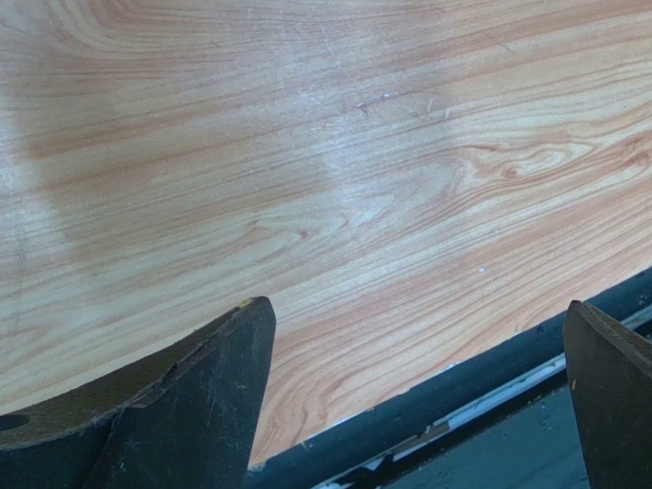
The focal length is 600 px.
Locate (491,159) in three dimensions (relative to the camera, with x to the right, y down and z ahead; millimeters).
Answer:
(65, -34, 227)

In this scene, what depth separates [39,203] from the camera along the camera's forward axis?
0.601ft

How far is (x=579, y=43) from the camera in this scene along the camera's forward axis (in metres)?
0.225

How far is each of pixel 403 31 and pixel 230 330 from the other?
12.8cm

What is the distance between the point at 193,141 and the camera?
191 mm

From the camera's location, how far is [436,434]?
0.267m

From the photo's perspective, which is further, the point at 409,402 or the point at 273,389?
the point at 409,402

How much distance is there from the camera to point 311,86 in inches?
7.78

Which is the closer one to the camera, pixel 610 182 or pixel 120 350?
pixel 120 350

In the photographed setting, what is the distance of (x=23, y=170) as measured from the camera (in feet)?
0.588

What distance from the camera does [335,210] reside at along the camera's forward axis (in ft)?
0.697

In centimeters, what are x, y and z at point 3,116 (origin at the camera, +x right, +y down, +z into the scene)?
(-8.5, -3.4, 17.4)

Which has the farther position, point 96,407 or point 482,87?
point 482,87

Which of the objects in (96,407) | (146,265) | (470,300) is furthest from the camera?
(470,300)

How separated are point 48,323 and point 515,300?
0.574ft

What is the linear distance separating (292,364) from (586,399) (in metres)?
0.123

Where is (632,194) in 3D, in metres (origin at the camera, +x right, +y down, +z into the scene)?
(0.142, -0.023, 0.258)

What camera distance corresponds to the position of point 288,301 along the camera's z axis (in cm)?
21.7

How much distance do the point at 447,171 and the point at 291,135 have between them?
0.062m

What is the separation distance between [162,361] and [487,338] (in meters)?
0.177

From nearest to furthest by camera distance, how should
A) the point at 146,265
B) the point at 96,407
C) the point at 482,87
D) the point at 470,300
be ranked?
the point at 96,407 < the point at 146,265 < the point at 482,87 < the point at 470,300

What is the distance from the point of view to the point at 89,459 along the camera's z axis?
0.072m

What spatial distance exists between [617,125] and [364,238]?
4.94 inches
